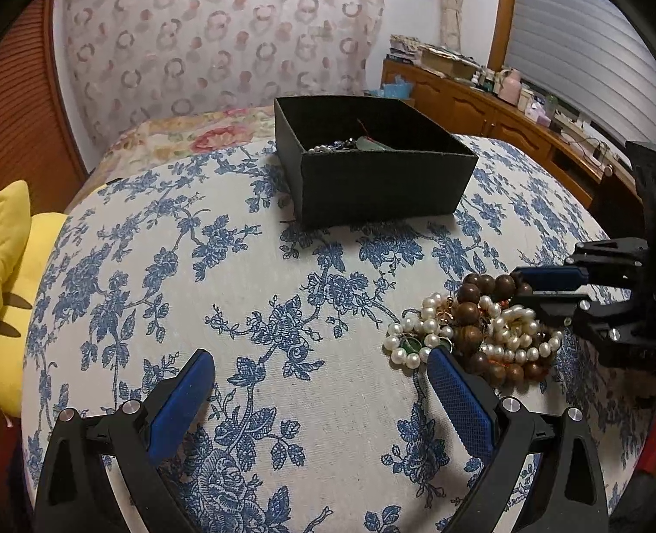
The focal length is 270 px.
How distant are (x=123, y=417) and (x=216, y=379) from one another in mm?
56

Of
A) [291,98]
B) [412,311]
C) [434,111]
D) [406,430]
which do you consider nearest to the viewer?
[406,430]

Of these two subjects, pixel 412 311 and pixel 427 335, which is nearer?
pixel 427 335

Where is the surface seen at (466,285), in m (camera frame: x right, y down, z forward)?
(0.075, 0.010, 0.131)

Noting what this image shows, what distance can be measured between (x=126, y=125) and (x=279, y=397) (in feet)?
7.11

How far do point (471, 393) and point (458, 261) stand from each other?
11.3 centimetres

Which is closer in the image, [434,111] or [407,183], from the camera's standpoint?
[407,183]

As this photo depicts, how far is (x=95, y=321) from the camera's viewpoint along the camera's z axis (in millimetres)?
116

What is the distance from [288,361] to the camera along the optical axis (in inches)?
4.66

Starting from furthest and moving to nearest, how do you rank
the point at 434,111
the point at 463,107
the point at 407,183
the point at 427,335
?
the point at 434,111 → the point at 463,107 → the point at 407,183 → the point at 427,335

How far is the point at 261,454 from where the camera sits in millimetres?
89

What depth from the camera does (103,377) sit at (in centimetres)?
9.7

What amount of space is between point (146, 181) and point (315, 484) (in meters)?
0.28

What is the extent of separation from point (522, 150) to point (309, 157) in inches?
56.41

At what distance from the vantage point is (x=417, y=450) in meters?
0.09

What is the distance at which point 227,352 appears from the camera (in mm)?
118

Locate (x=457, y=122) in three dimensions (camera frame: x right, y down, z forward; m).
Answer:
(0.802, -0.895, 1.326)

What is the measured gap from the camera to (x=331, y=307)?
0.14 metres

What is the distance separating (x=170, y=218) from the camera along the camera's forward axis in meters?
0.18

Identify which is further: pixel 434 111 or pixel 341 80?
pixel 341 80

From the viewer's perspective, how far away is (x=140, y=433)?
0.05 meters

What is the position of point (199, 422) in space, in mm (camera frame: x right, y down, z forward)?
(-57, 70, 94)

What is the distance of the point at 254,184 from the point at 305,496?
21.2cm
